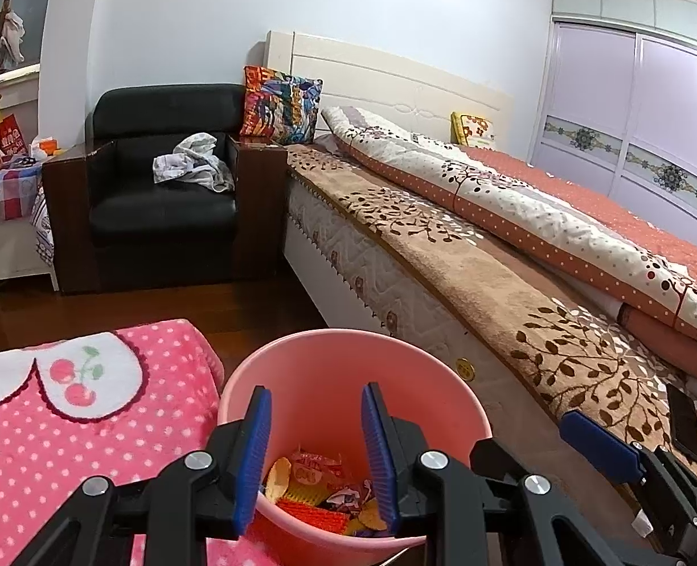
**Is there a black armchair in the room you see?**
Yes, there is.

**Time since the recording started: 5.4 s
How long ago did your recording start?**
The recording started 5.4 s ago.

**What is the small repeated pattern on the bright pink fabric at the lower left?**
Dots

**Camera distance of the spot at [434, 237]? I need it in millimetres.**
Close to 729mm.

**Is the bed located at [486, 271] nearer to the camera than the pink bucket located at [315, 368], or the other way round?**
The pink bucket is closest.

**What depth would a depth sensor at the camera report for the spot at [435, 196]? I need it in millimetres.**
Looks like 944mm.

**hey which is further back, the spot at [497, 386] or the spot at [451, 148]**
the spot at [451, 148]

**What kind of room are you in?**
You are in a bedroom.

